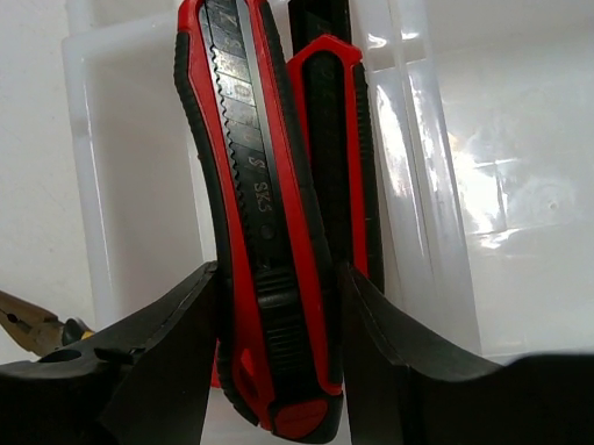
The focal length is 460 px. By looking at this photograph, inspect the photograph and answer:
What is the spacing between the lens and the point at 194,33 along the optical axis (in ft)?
0.419

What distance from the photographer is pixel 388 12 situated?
0.143m

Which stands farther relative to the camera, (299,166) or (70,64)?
(70,64)

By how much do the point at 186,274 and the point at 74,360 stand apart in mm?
147

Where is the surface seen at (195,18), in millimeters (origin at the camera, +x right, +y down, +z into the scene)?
(-28, -57, 127)

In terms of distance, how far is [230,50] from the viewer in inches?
5.01

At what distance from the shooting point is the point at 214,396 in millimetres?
198

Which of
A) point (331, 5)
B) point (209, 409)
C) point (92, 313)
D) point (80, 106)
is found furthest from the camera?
point (92, 313)

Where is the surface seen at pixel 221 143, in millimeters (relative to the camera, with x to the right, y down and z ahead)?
(-21, -22, 127)

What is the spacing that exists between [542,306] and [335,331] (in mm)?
123

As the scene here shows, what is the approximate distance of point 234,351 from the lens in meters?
0.130

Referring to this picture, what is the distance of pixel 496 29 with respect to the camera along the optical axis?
0.610 feet

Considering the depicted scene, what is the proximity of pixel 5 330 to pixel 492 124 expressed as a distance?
283 millimetres

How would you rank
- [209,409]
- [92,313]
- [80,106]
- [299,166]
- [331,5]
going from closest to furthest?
1. [299,166]
2. [331,5]
3. [80,106]
4. [209,409]
5. [92,313]

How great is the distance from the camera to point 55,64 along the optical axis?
27.1cm

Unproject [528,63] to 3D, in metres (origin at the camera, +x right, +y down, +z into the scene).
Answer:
(0.106, -0.073, 0.207)

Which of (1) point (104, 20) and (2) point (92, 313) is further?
(2) point (92, 313)

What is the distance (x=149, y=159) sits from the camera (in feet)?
0.639

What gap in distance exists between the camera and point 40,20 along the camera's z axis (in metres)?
0.275

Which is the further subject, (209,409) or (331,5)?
(209,409)

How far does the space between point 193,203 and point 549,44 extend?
0.609 ft
